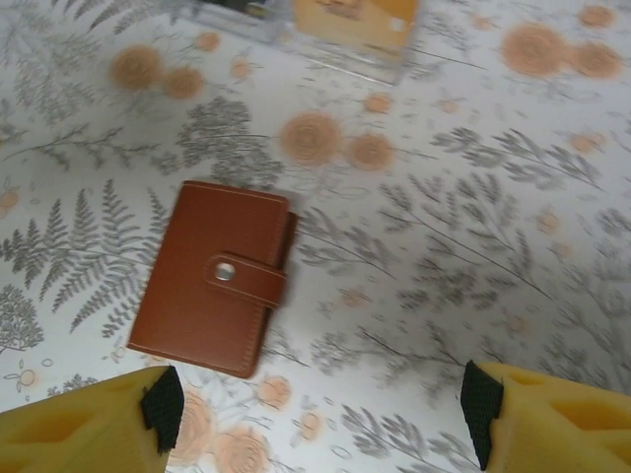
Q1. how wide would u say the rust-brown leather card holder is
A: 1.8 cm B: 3.7 cm C: 7.8 cm D: 16.2 cm
A1. C: 7.8 cm

Q2. How far away does the rust-brown leather card holder sit from the point where this was shot?
A: 21.4 cm B: 32.4 cm C: 14.2 cm
A2. A: 21.4 cm

